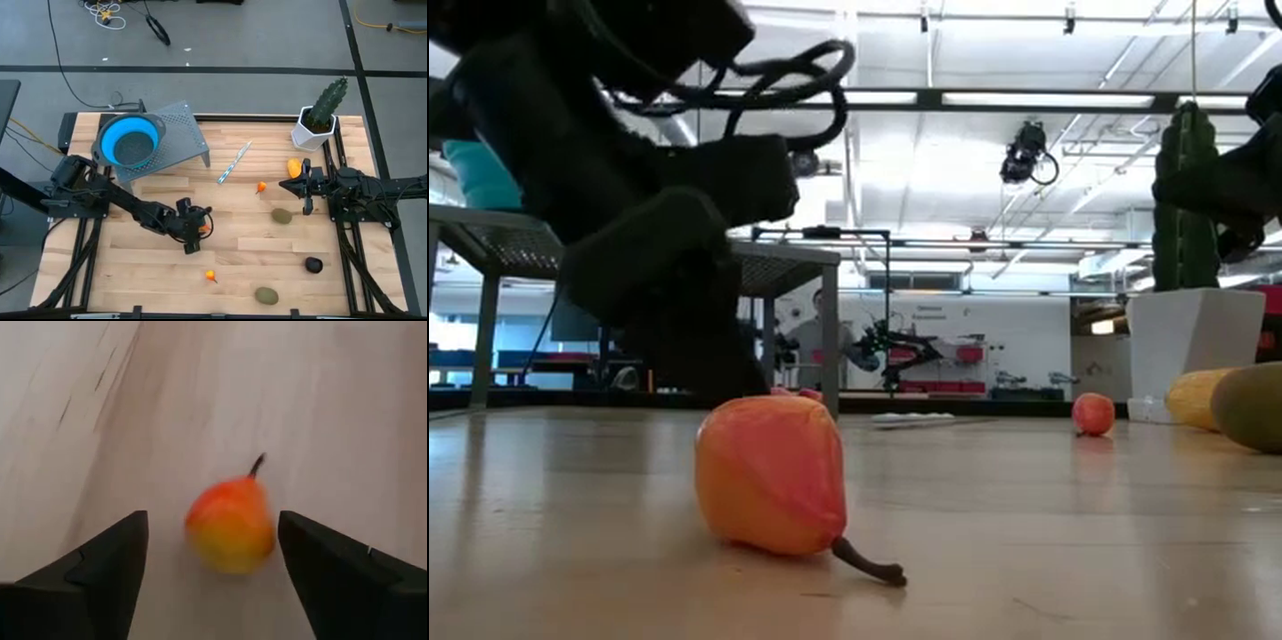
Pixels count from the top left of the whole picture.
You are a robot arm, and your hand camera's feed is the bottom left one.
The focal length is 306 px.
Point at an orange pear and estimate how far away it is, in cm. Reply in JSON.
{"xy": [231, 525], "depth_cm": 9.6}
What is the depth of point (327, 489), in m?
0.125
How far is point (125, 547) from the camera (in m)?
0.079
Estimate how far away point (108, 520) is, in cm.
12.3
